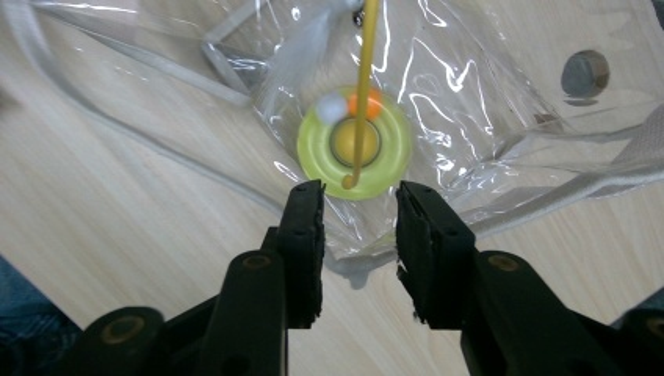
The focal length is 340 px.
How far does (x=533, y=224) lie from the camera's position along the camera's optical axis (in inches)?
13.40

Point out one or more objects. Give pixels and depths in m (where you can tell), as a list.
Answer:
- yellow-green ring (396, 154)
- clear plastic bag (484, 86)
- thin yellow stick (362, 86)
- orange ball (376, 101): 0.264 m
- grey round snap (586, 72): 0.319 m

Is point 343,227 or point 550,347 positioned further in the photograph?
point 343,227

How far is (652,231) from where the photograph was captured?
0.36m

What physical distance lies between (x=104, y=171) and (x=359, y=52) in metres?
0.24

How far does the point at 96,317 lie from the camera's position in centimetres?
31.1

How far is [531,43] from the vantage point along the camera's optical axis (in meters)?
0.31

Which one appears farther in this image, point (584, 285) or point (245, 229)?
point (584, 285)

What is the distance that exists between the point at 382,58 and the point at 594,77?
206mm

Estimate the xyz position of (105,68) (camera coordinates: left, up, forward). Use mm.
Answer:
(184, 97, 275)

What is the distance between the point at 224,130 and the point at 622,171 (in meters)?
0.26

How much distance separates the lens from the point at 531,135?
1.045ft

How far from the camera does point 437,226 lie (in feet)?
0.26

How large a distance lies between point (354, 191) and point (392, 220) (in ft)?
0.20

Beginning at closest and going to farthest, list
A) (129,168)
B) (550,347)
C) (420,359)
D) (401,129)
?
(550,347) < (401,129) < (129,168) < (420,359)

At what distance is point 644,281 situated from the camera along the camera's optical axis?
36.7cm

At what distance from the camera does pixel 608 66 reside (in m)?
0.32

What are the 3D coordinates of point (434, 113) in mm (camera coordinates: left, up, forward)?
(-94, 68, 311)
